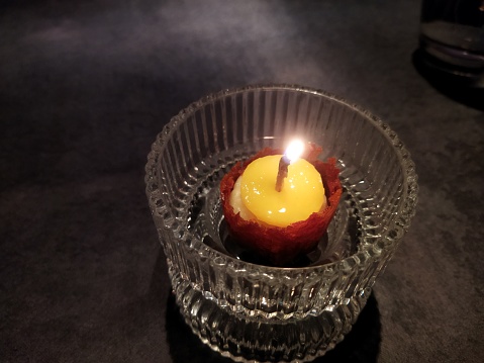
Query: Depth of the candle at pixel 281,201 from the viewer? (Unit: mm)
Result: Depth: 225 mm.
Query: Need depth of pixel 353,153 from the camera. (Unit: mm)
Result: I'd estimate 269 mm.
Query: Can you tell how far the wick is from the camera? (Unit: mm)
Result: It's 223 mm away.
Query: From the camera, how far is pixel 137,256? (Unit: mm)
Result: I'd say 260 mm.
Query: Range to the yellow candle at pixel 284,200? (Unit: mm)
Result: About 226 mm.
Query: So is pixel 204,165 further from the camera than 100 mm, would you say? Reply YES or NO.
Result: YES
